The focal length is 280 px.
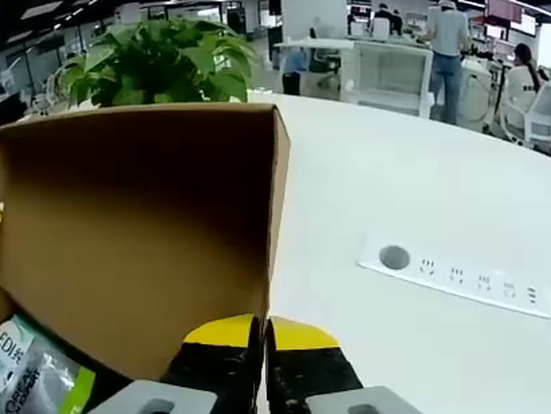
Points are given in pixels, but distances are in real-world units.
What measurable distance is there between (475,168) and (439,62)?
83.62 inches

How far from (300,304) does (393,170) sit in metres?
0.335

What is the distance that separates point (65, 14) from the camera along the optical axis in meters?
3.487

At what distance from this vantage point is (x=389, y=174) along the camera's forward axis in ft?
1.607

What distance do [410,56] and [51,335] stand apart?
67.58 inches

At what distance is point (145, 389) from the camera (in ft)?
0.179

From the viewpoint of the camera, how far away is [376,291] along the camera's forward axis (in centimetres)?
29.6

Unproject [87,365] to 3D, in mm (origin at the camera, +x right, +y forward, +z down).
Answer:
(-140, 157, 125)

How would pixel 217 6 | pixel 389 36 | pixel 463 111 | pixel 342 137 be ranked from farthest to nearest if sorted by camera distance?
1. pixel 217 6
2. pixel 389 36
3. pixel 463 111
4. pixel 342 137

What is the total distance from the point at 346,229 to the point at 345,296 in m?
0.111

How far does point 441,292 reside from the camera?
0.281m

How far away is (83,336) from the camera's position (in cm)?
14.5

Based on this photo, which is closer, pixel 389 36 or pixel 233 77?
pixel 233 77

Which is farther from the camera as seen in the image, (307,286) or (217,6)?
(217,6)

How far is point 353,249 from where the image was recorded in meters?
0.350

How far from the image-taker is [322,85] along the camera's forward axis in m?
3.766

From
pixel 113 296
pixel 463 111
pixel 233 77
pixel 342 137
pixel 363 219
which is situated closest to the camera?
pixel 113 296

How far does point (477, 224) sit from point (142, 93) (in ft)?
1.837

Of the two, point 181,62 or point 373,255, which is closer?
point 373,255

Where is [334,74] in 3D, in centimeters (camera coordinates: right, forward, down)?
(90.8, 384.8, -196.6)

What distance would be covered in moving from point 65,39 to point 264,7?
419.5 centimetres

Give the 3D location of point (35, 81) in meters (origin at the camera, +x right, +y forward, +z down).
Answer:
(-4.718, 3.656, -2.397)

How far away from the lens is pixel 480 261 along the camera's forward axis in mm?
307
